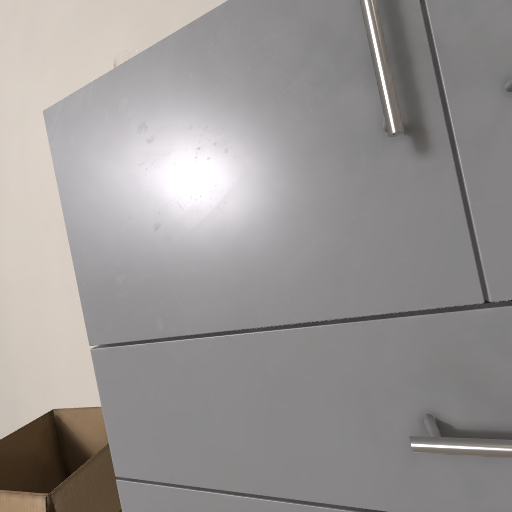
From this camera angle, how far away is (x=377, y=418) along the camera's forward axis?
0.29 metres

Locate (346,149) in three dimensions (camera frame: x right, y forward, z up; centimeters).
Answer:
(8.9, 28.0, 10.5)

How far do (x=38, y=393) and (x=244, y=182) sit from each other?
1.37 metres

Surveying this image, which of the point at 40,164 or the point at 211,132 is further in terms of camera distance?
the point at 40,164

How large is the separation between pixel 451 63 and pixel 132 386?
0.52m

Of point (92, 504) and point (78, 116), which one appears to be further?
point (92, 504)

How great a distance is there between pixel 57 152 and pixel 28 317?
1035mm

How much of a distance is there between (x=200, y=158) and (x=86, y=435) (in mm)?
898

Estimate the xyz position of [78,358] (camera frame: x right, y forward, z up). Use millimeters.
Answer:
(-660, 1057, -381)

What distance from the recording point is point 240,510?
0.35 meters

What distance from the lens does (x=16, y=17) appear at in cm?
106.0

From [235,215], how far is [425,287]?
0.21m

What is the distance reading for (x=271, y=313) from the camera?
0.32m

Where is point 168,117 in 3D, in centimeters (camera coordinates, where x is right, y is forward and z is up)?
(-10.8, 35.2, 17.2)

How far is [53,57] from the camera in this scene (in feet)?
3.29

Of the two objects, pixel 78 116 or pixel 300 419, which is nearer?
pixel 300 419

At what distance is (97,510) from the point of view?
21.05 inches

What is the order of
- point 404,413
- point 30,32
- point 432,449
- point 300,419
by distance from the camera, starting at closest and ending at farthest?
point 432,449, point 404,413, point 300,419, point 30,32

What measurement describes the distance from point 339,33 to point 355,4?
0.087ft

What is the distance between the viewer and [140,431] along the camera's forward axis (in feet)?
1.32

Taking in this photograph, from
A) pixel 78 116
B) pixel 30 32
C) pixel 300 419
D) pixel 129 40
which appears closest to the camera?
pixel 300 419

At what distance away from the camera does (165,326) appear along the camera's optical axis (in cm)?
37.5

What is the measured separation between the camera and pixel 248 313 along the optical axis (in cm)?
33.0
